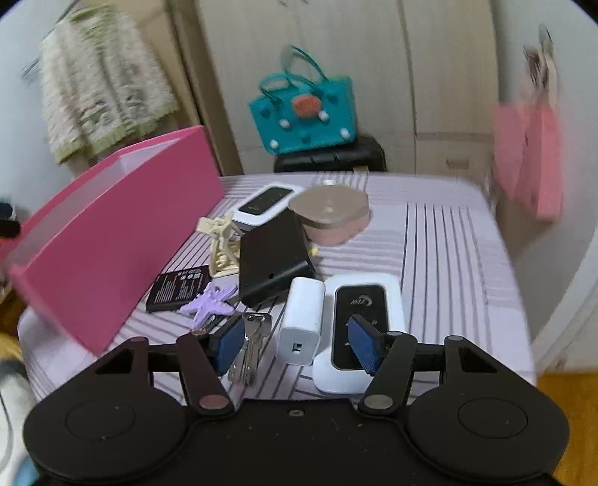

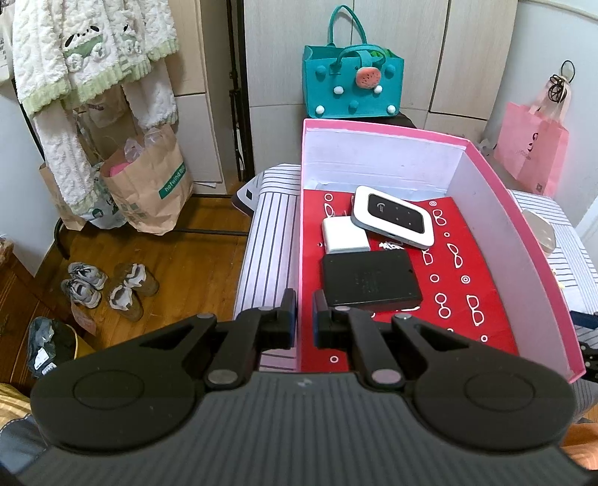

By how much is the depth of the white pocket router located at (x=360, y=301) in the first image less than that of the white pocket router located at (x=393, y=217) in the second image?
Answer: 101 mm
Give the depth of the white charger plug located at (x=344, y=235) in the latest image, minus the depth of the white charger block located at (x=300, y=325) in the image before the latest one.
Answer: 125 mm
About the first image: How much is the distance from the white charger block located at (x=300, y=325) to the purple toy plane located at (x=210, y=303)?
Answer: 93 mm
